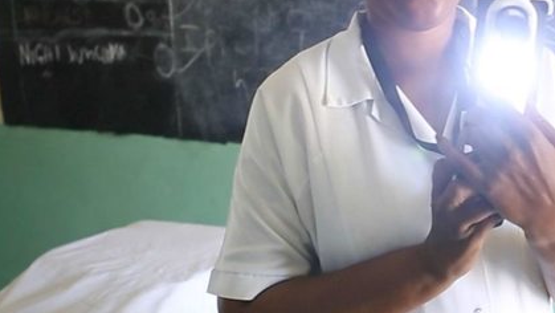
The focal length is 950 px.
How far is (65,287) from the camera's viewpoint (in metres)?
2.20

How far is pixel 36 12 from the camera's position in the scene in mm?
3651

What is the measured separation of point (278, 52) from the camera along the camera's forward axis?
2993 mm

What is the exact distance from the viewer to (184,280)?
2.11 m

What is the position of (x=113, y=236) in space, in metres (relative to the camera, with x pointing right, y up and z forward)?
(-0.42, -0.20, 2.50)

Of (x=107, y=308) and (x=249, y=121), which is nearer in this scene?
(x=249, y=121)

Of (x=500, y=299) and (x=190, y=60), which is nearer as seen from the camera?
(x=500, y=299)

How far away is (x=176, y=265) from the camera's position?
7.28 feet

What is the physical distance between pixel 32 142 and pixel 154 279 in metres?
1.82

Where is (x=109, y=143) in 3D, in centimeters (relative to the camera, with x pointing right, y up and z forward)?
(-61, 5, 355)

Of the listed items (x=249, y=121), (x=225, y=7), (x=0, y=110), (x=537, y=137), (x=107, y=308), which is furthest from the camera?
(x=0, y=110)

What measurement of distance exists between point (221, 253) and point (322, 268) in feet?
0.39

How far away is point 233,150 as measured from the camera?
320cm

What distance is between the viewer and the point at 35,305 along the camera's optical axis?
212 centimetres

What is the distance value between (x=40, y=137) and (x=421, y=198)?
291cm

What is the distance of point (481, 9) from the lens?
3.33ft

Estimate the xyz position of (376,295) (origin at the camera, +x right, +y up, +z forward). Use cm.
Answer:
(11, -15, 103)

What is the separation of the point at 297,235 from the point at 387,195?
0.12 meters

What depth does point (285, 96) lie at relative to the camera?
1.11 metres

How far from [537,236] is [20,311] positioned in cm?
141

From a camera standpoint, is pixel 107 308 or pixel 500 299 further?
pixel 107 308

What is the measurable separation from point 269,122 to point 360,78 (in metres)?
0.12

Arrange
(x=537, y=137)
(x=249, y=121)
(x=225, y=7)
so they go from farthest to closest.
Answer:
(x=225, y=7), (x=249, y=121), (x=537, y=137)
